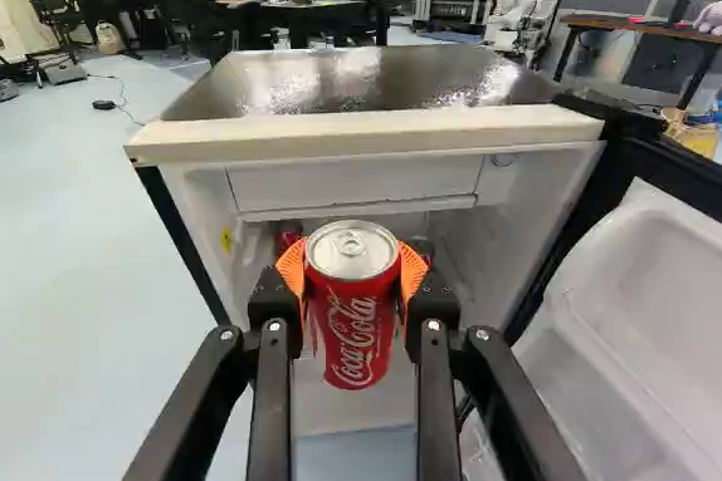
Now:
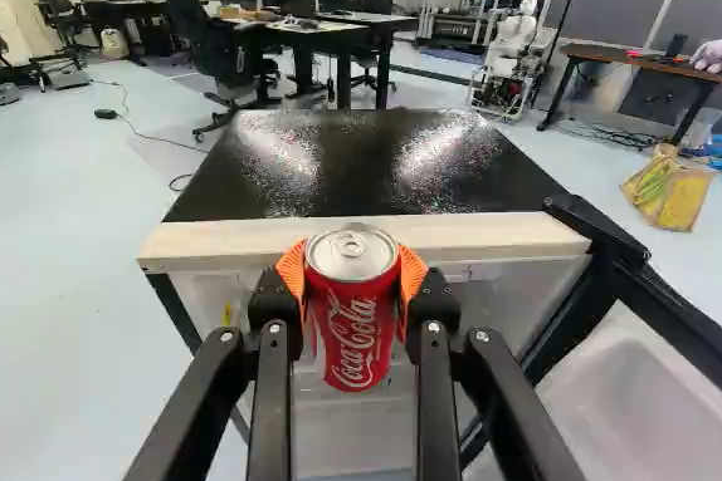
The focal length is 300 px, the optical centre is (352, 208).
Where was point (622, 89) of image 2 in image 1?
[625, 58]
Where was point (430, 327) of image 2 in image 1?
on the gripper
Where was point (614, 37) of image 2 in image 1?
[615, 6]
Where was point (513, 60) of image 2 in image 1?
[513, 33]
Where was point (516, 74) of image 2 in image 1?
[517, 48]
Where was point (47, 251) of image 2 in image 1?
[50, 234]
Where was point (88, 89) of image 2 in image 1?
[85, 83]
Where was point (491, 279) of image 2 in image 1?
[499, 202]
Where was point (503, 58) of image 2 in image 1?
[503, 31]
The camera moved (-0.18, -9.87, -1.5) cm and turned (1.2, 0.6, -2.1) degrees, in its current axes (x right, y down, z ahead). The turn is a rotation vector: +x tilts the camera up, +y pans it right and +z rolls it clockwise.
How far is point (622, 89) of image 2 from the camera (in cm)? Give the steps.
Same point in image 1: (625, 58)
Lens distortion: small
With the camera's turn undone = (625, 58) rotated by (-1.2, -0.6, 2.1) degrees = (622, 77)
Shift in y = 77 − 89 = -12 px
Pixels from centre = 77 − 208 = -131 px
Depth = (focal length × move down − pixels from centre × move ahead) ÷ shift = (300 × (-9.87) − (-131) × (-1.5)) ÷ (-12) = (-2961 − 196.5) ÷ (-12) = -3157.5 ÷ (-12) = 263.1 cm
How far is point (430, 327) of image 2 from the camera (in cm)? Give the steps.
Same point in image 1: it moves with the camera, so can't triangulate
Depth ≈ 12.7 cm
